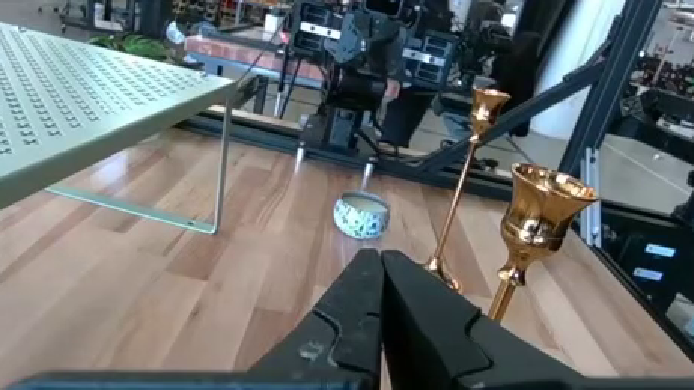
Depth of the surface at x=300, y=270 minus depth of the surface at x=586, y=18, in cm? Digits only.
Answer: -234.3
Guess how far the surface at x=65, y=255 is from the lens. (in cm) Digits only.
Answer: 39.0
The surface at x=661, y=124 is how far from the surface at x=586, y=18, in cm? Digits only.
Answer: 226.1
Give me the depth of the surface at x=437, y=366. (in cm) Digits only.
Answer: 6.4
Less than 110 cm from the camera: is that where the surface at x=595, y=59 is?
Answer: Yes
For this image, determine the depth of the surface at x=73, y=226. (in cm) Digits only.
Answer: 43.2
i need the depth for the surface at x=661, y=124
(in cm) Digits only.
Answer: 87.3
